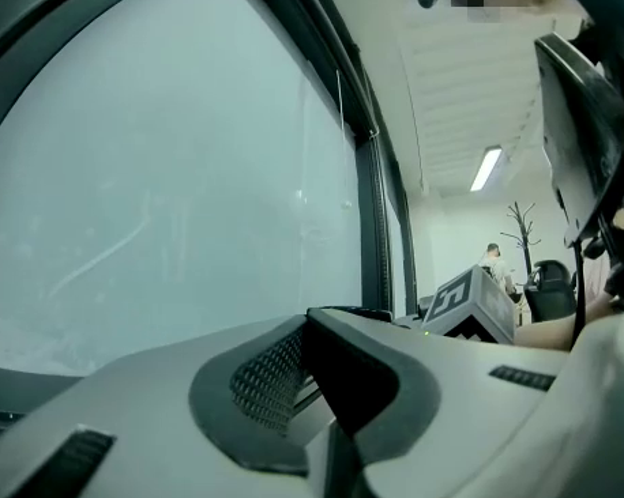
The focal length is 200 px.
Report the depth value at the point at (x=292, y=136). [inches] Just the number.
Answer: 14.2
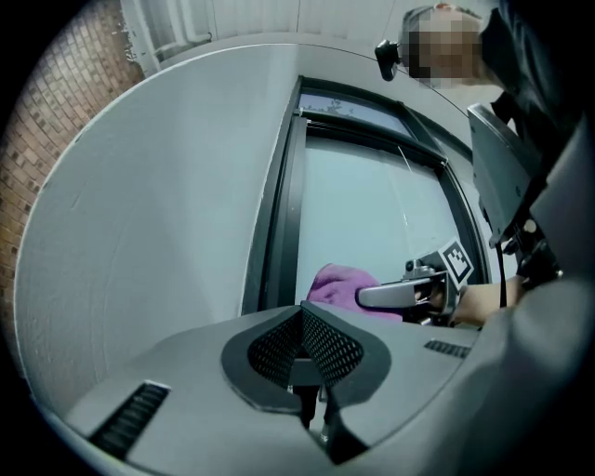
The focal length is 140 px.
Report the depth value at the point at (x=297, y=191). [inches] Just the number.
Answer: 13.4
